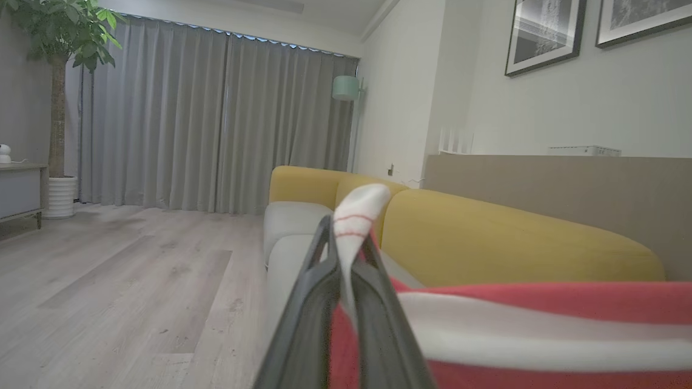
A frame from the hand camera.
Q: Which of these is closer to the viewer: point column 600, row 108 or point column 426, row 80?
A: Point column 600, row 108.
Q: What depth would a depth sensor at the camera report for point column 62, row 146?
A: ~8.1 ft.
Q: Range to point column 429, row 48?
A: ~6.6 ft.
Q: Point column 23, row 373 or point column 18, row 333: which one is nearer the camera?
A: Point column 23, row 373.
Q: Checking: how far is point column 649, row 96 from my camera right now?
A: ~3.4 ft.
